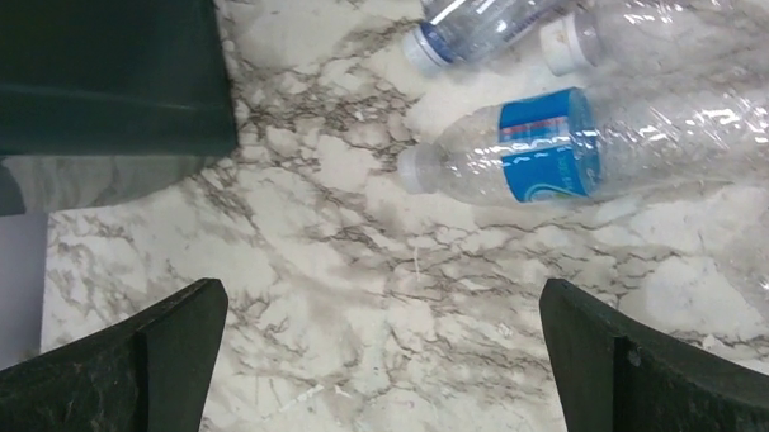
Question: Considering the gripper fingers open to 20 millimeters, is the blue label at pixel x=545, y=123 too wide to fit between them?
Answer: yes

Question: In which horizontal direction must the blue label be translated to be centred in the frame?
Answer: left

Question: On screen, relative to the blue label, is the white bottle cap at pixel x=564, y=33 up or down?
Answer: up

